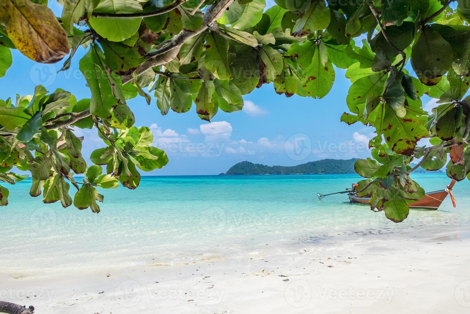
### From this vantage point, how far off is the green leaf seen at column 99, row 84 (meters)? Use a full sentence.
The green leaf seen at column 99, row 84 is at a depth of 0.915 m.

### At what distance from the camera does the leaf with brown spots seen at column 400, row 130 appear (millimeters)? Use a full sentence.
From the viewpoint of this photo, the leaf with brown spots seen at column 400, row 130 is 1020 mm away.

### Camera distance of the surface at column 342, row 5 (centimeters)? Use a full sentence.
The surface at column 342, row 5 appears at a camera distance of 93.4 cm.

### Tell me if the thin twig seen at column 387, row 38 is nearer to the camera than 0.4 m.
no

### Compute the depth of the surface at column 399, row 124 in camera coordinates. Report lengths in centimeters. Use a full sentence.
The surface at column 399, row 124 has a depth from the camera of 101.2 cm.

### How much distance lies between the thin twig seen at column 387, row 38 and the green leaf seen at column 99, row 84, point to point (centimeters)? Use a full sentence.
The estimated distance from the green leaf seen at column 99, row 84 to the thin twig seen at column 387, row 38 is 76.9 cm.

